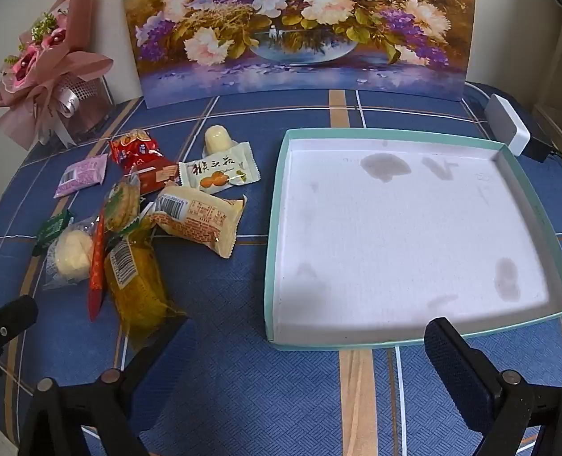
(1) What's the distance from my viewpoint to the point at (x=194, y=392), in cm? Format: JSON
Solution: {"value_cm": 17.7}
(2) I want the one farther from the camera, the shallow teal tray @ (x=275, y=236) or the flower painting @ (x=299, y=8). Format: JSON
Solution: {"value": "flower painting"}
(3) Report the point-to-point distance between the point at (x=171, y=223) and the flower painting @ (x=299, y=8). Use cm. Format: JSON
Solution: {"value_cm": 35.4}
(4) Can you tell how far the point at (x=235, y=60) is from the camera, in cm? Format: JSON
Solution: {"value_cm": 38.7}
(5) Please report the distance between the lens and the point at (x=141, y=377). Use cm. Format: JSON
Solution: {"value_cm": 6.4}
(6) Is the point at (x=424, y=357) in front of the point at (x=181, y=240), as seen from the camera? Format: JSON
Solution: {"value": true}
